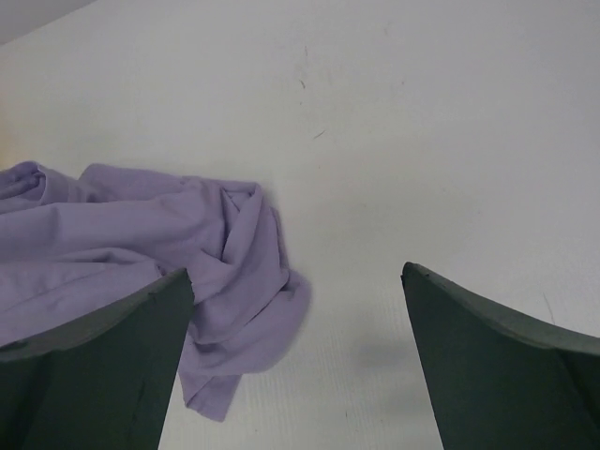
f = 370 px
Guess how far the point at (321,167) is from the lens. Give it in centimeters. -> The camera is 35.3 cm from the point at (321,167).
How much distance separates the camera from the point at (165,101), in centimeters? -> Close to 44.8 cm.
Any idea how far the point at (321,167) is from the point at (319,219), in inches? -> Around 2.1 in, point to point.
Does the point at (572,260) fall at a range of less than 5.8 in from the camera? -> No.
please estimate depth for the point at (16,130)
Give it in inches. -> 21.0 in from the camera.
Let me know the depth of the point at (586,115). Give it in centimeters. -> Close to 29.1 cm.
